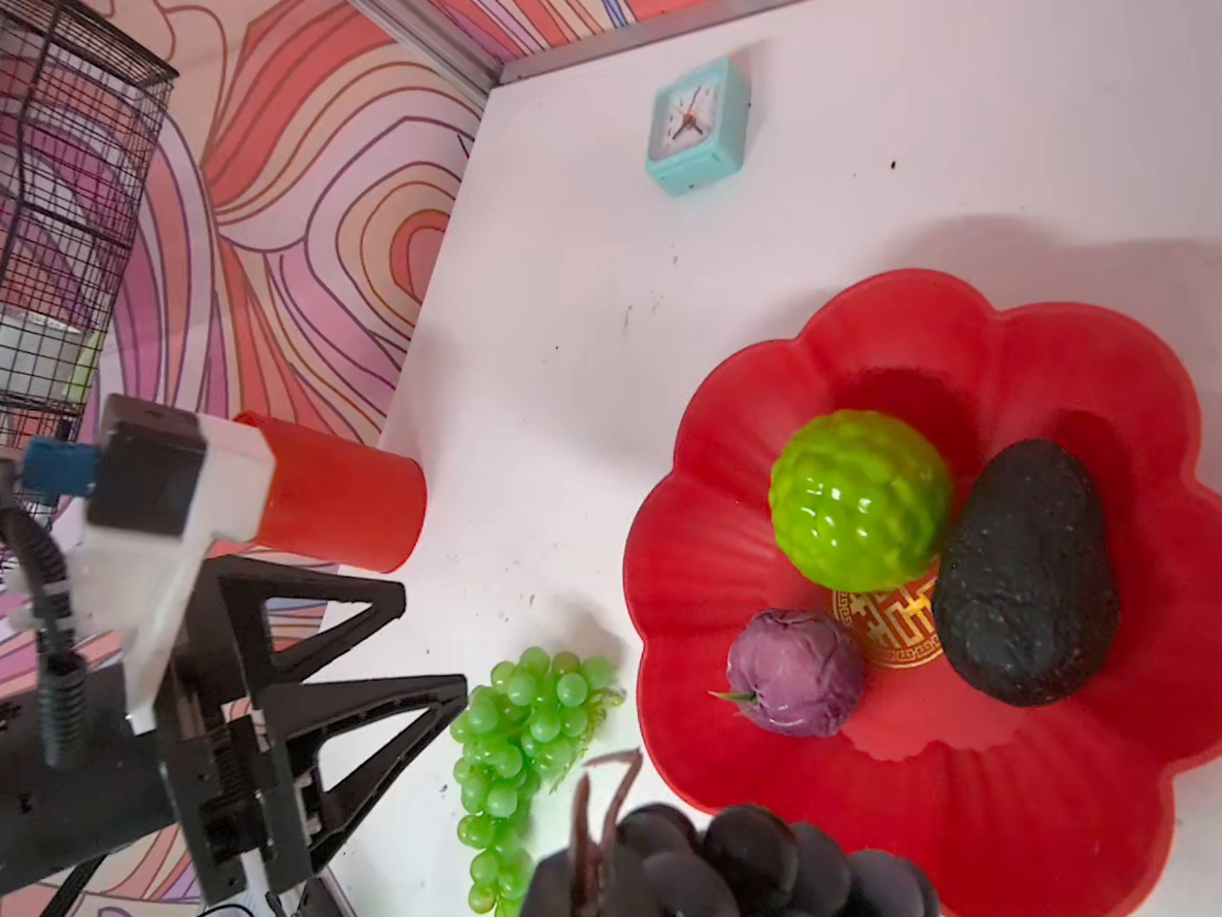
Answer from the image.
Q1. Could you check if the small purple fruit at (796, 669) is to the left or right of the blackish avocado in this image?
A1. Left

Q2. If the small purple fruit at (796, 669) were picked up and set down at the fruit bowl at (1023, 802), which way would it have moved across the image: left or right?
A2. Right

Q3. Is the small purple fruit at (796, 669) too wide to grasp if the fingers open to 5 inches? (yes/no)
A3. No

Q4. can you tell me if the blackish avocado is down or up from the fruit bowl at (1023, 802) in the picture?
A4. Up

